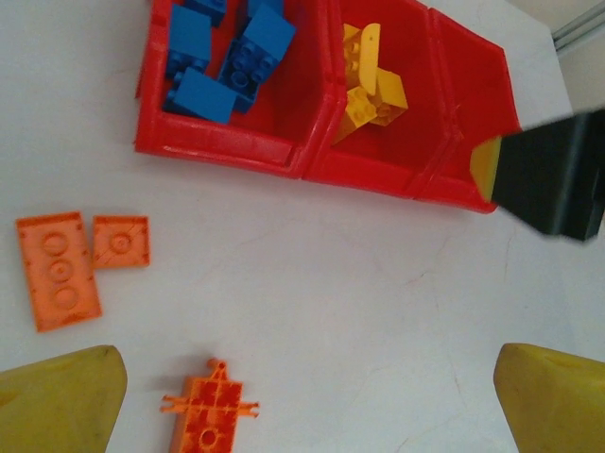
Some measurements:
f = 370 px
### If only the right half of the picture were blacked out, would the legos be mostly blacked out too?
no

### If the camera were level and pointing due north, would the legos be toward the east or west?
west

